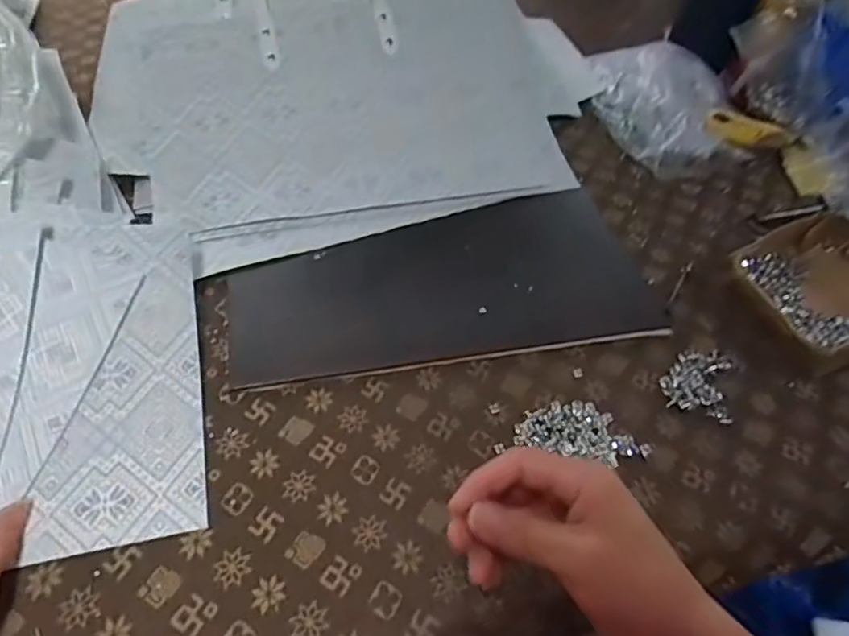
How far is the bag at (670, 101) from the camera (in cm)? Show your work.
Opposite edges: (643, 44), (689, 176)
True size: about 18.6 cm
Apparent size = sqrt((689 - 643)^2 + (176 - 44)^2) = 140 px
Focal length: about 590 px
Distance from the camera = focal length * true size / apparent size = 590 * 18.6 / 140 = 78.4 cm
